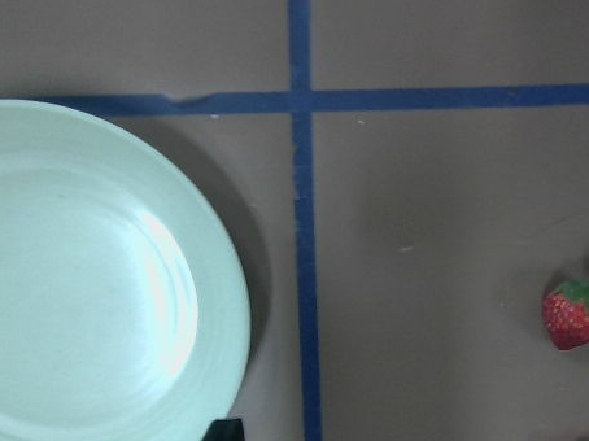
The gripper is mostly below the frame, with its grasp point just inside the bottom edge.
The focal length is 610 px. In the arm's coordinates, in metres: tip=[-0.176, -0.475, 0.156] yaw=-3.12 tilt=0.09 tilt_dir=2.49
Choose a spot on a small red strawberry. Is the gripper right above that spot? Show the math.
Small red strawberry: pixel (575, 310)
Where the gripper would land: (390, 282)
Offset right in the picture ≈ 0.088 m
Offset up in the picture ≈ -0.011 m
Picture right, in the arm's axes = (cos(yaw), sin(yaw)) = (cos(-3.12), sin(-3.12)) = (-1.000, -0.022)
Picture up, in the arm's axes = (-sin(yaw), cos(yaw)) = (0.022, -1.000)
Move = offset right × picture right + offset up × picture up = 0.088 × (-1.000, -0.022) + (-0.011) × (0.022, -1.000) = (-0.088, 0.009) m
Goal = tip + move = (-0.176, -0.475) + (-0.088, 0.009) = (-0.264, -0.466) m
Distance to move = √((-0.088)² + 0.009²) = 0.088 m
Lined up (within 0.02 m)? 0.088 ≥ 0.02, so no
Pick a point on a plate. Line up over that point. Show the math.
Plate: pixel (103, 297)
Where the gripper would land: (390, 282)
Offset right in the picture ≈ -0.142 m
Offset up in the picture ≈ -0.001 m
Picture right, in the arm's axes = (cos(yaw), sin(yaw)) = (cos(-3.12), sin(-3.12)) = (-1.000, -0.022)
Picture up, in the arm's axes = (-sin(yaw), cos(yaw)) = (0.022, -1.000)
Move = offset right × picture right + offset up × picture up = -0.142 × (-1.000, -0.022) + (-0.001) × (0.022, -1.000) = (0.142, 0.004) m
Goal = tip + move = (-0.176, -0.475) + (0.142, 0.004) = (-0.034, -0.471) m
Distance to move = √(0.142² + 0.004²) = 0.142 m
Lined up to begin with (within 0.02 m)? 0.142 ≥ 0.02, so no
